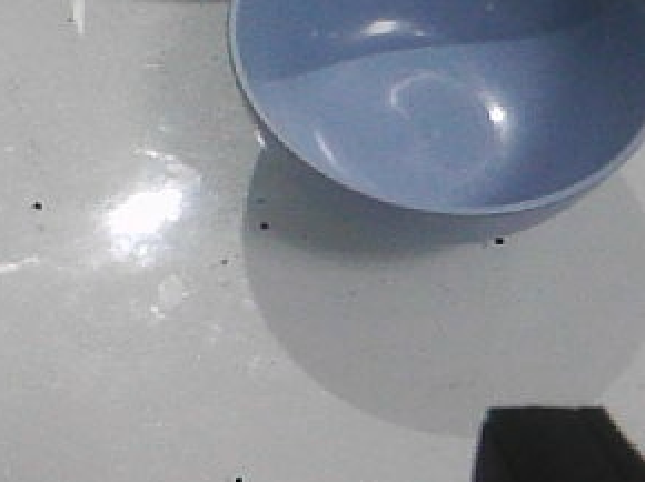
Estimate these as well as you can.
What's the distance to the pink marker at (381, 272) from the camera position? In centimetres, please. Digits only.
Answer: not in view
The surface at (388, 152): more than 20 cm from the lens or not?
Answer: yes
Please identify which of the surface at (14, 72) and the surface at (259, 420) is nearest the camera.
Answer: surface at (259, 420)
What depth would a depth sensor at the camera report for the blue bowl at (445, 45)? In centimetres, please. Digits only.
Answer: 40.7
